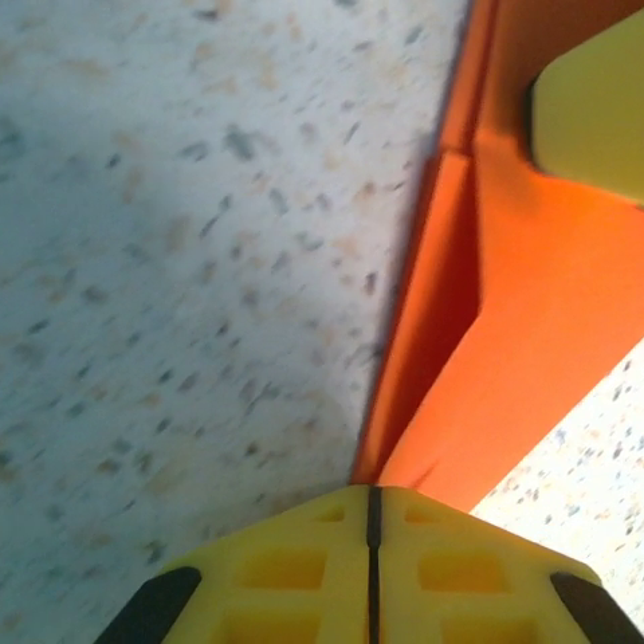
Before grasping the creased bright orange paper sheet at (549, 315), what lateral and vertical alignment move is needed? Answer: right: 35 mm / up: 26 mm
How much does the wrist need to advance for the fingertips to be even with the creased bright orange paper sheet at (549, 315)? Answer: 28 mm
